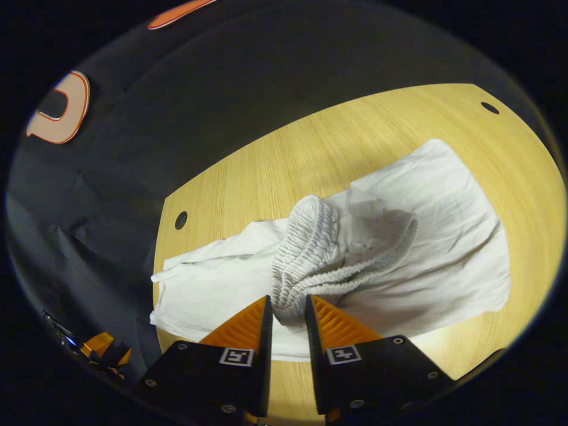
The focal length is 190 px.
Operator: I want to know how far the elastic waistband at (316, 248) is from the camera.
A: 9 cm B: 17 cm C: 53 cm D: 29 cm
Robot: B: 17 cm
Operator: Distance from the trousers at (435, 236) to the booth wall at (234, 77)?
A: 20 cm B: 40 cm C: 81 cm
Robot: B: 40 cm
Operator: The trousers at (435, 236) or the booth wall at (234, 77), which one's closer?
A: the trousers B: the booth wall
Robot: A: the trousers
Operator: the depth at pixel (247, 89)?
A: 19 cm B: 28 cm C: 42 cm D: 13 cm
Robot: B: 28 cm
Operator: Tell me the depth offset from pixel (220, 331) to pixel (407, 247).
A: 4 cm B: 7 cm
Robot: B: 7 cm
Operator: Roughly how far is pixel (247, 89) from the elastic waistband at (316, 248) in the actual scene?
A: 69 cm B: 140 cm C: 34 cm
Robot: C: 34 cm
Operator: How much distance separates the camera from pixel (265, 318)?
A: 10 cm B: 5 cm
Robot: A: 10 cm
Operator: Which of pixel (169, 125) and pixel (441, 255) is at the front, depth-wise?
A: pixel (441, 255) B: pixel (169, 125)
Robot: A: pixel (441, 255)
